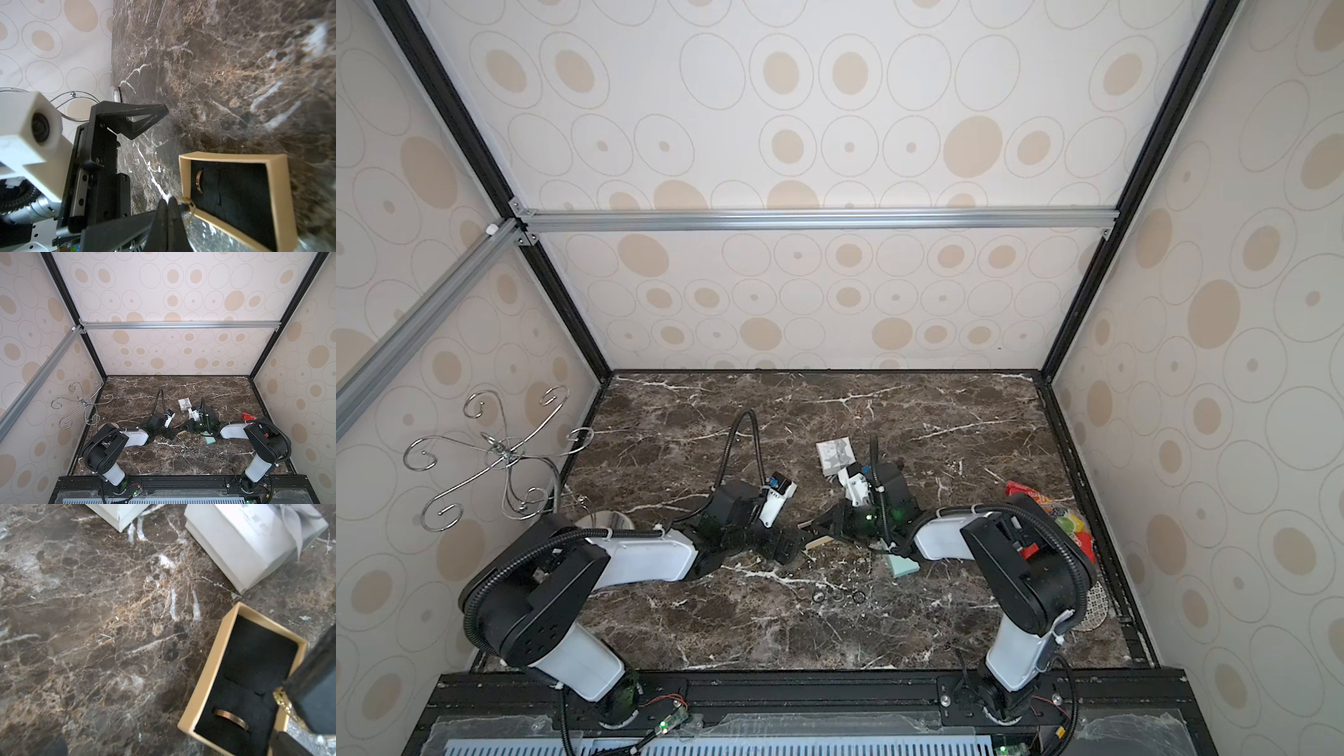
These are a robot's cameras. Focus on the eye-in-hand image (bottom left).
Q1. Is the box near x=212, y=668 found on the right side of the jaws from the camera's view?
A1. yep

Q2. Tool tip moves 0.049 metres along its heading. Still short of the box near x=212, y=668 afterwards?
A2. nope

